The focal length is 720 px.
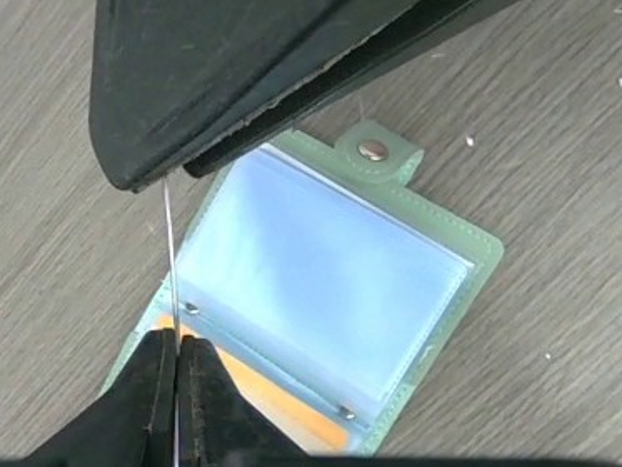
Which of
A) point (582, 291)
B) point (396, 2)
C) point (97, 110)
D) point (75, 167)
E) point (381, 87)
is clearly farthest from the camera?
point (75, 167)

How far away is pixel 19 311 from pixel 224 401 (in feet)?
0.767

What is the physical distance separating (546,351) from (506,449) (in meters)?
0.036

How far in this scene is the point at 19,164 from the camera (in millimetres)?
310

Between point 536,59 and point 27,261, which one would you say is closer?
point 536,59

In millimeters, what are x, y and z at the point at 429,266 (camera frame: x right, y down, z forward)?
(39, 12, 259)

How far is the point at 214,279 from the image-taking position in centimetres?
27.7

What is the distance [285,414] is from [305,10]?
20.8cm

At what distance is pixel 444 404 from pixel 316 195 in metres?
0.087

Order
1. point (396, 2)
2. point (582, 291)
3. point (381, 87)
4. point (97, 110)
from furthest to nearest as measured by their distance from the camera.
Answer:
point (381, 87), point (582, 291), point (97, 110), point (396, 2)

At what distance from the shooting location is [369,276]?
26.4 cm

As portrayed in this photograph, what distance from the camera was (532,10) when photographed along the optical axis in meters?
0.266

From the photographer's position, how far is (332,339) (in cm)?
26.5

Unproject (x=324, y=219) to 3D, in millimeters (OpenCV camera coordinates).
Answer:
(4, -5, 270)

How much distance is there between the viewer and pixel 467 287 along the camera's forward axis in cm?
25.7

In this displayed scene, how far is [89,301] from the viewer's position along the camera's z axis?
0.297 metres

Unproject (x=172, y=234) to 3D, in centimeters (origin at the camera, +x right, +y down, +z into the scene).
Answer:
(-5.7, 0.0, 29.0)

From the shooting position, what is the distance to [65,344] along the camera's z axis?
0.298m

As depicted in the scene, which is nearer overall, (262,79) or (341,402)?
(262,79)

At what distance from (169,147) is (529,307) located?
0.185m

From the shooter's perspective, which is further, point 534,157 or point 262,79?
point 534,157

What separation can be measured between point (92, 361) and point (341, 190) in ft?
0.415

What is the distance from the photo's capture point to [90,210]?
30.0cm
